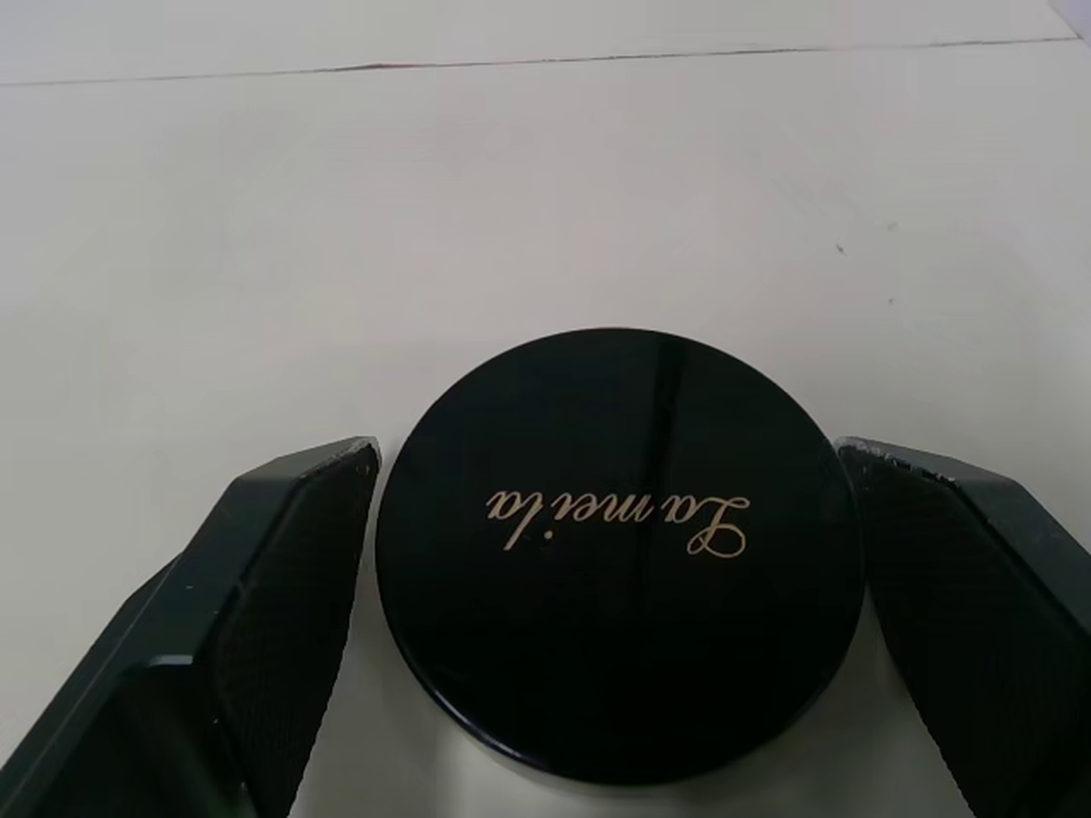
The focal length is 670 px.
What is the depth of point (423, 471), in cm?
8.6
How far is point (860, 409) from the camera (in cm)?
11.3
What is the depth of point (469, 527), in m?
0.082
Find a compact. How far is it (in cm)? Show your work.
Position in the image: (619, 558)
Edges: (383, 596), (854, 518)
Apparent size = sqrt((854 - 383)**2 + (596 - 518)**2) = 477 px
Actual size ~ 5.7 cm
Depth = focal length * actual size / apparent size = 670 * 5.7 / 477 = 8.0 cm
